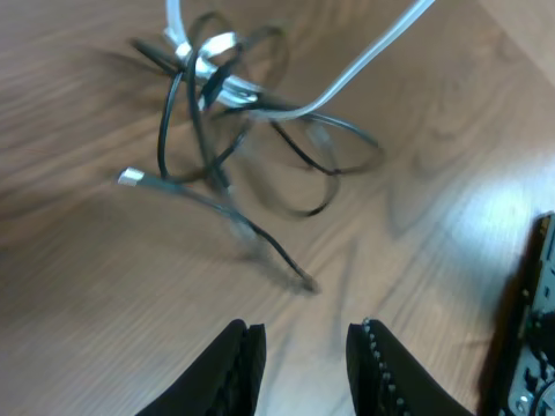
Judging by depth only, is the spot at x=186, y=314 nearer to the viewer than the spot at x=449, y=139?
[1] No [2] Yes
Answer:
2
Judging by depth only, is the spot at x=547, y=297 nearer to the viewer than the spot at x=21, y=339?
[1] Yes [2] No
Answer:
2
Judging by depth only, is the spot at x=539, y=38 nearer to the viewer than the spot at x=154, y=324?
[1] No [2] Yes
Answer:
1
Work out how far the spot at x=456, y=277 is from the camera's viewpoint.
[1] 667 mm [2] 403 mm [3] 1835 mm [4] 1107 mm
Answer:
2
